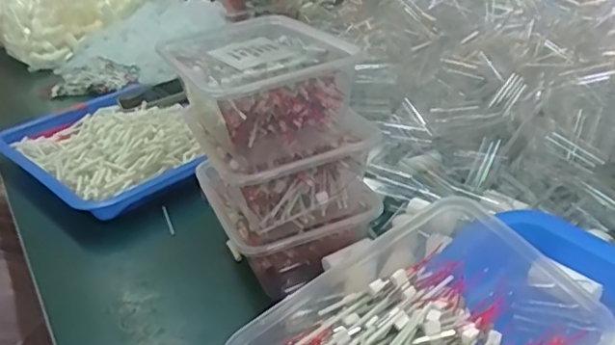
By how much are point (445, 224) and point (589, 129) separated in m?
0.17

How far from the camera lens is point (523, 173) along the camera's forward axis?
1.668 ft

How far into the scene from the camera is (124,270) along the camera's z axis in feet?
1.68

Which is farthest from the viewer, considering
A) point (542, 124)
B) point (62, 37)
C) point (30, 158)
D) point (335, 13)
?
point (62, 37)

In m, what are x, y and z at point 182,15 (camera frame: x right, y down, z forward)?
(-0.272, -0.341, 1.233)

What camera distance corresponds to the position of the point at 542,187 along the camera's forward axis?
497 mm

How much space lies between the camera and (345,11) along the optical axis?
114.0 cm

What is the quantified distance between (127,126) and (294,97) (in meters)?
0.36

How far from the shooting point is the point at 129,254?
1.757 ft

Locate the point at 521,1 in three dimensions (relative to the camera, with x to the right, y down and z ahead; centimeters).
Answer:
(32.5, -26.0, 86.1)

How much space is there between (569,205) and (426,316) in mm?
234

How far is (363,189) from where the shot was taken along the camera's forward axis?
46.3 cm

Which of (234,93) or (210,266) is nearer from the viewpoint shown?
(234,93)

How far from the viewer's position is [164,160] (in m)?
0.65

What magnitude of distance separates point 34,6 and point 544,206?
120.5 centimetres

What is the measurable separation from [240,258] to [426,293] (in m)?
0.23

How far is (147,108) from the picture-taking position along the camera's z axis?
0.77 m

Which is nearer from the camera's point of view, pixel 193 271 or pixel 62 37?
pixel 193 271

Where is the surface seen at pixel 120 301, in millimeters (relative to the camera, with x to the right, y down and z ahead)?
(-155, 107, 470)

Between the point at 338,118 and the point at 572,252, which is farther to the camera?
the point at 338,118

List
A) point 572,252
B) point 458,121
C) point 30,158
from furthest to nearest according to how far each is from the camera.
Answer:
1. point 30,158
2. point 458,121
3. point 572,252

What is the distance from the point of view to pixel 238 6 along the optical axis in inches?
47.47

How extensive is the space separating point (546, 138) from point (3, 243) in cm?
83.5
